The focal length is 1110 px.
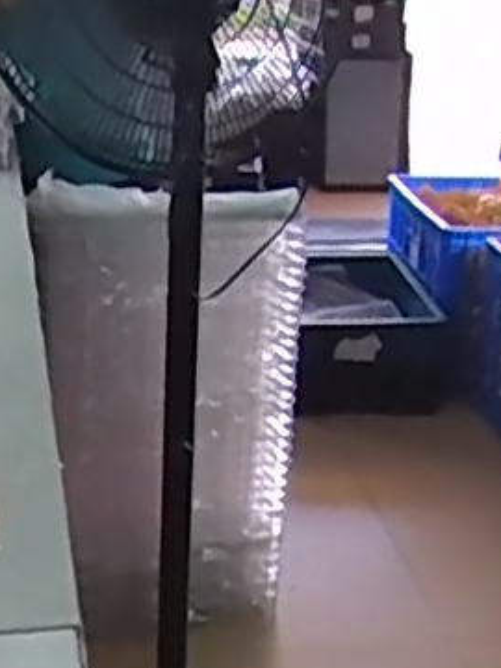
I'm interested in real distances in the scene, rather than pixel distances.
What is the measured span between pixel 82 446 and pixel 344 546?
62.3cm

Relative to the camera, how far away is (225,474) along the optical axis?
1.76 meters

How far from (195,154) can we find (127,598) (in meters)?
0.84

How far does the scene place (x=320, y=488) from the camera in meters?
2.29

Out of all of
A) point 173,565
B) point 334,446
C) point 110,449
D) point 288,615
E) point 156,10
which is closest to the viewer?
point 156,10

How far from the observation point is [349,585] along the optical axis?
1.99m

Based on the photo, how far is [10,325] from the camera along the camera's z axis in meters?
0.96

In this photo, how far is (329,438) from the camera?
8.174 ft

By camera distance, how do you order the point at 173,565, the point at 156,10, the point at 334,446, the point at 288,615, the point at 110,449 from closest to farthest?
1. the point at 156,10
2. the point at 173,565
3. the point at 110,449
4. the point at 288,615
5. the point at 334,446

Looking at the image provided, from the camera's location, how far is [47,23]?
1.22m

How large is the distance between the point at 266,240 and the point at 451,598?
30.94 inches

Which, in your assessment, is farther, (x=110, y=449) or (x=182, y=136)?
(x=110, y=449)

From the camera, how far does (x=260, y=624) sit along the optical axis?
1820 mm

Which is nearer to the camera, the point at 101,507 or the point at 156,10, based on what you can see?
the point at 156,10

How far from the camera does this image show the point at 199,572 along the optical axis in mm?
1773

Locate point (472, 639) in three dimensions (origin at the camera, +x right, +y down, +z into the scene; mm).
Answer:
(383, 527, 1887)

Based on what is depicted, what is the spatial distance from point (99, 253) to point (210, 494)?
1.438 feet

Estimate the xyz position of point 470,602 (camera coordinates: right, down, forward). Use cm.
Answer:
(39.8, 48.5, 198.2)

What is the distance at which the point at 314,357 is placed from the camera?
258.5cm

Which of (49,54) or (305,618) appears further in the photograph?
(305,618)

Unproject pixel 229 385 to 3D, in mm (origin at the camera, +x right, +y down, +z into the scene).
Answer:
(-34, 82, 1749)

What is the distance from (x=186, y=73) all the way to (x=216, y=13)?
6.9 cm

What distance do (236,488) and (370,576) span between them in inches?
15.24
